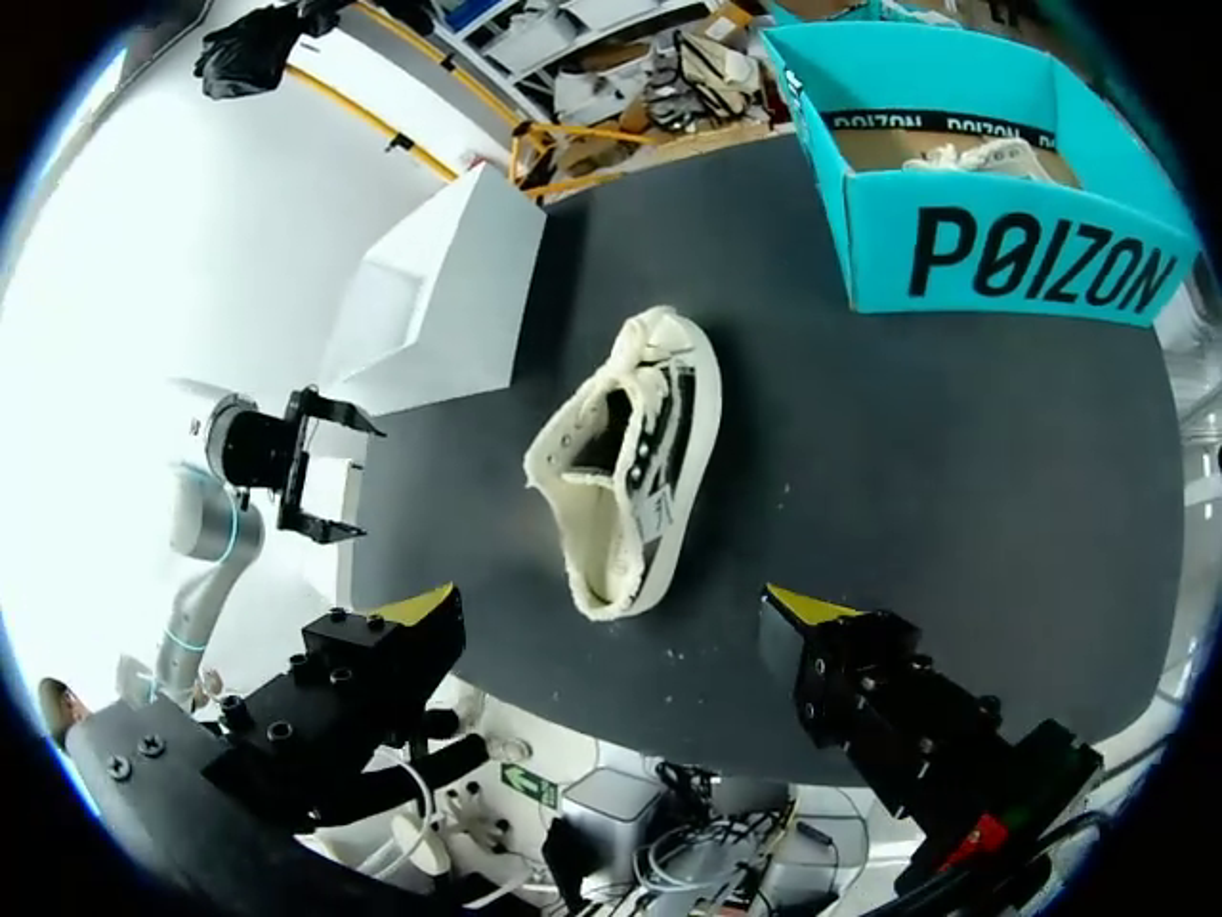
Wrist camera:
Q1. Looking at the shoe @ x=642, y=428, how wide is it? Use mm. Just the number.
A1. 131

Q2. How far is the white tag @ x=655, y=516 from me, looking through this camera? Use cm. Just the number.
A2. 28.7

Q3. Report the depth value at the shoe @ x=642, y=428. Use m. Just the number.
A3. 0.270

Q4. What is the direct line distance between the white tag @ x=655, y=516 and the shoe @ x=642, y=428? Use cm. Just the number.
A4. 6.5

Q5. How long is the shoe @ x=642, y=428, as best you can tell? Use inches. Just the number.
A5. 10.0

